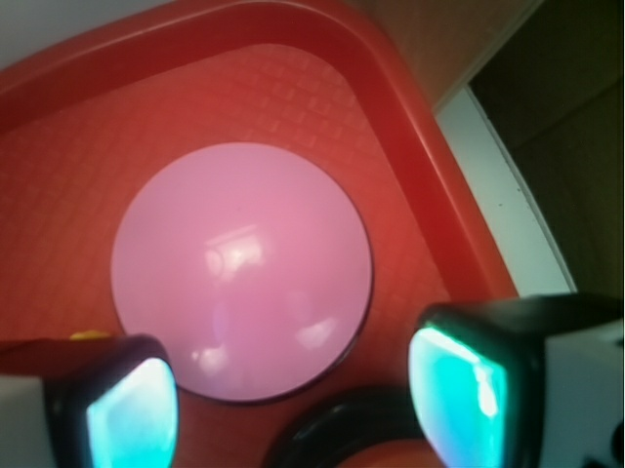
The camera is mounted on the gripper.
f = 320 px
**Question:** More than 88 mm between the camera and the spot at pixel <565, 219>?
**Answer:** Yes

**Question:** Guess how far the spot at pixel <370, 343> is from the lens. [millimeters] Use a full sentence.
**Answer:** The spot at pixel <370, 343> has a depth from the camera of 119 mm.

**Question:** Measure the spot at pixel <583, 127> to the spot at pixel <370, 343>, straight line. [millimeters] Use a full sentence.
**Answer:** A string stretched from the spot at pixel <583, 127> to the spot at pixel <370, 343> would measure 130 mm.

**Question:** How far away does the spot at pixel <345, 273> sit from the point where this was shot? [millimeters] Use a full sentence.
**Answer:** The z-distance from the camera to the spot at pixel <345, 273> is 87 mm.

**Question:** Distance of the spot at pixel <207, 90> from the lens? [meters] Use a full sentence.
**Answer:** The distance between the lens and the spot at pixel <207, 90> is 0.131 m.

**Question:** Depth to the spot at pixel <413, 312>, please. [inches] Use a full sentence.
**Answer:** In camera coordinates, the spot at pixel <413, 312> has a depth of 4.8 in.

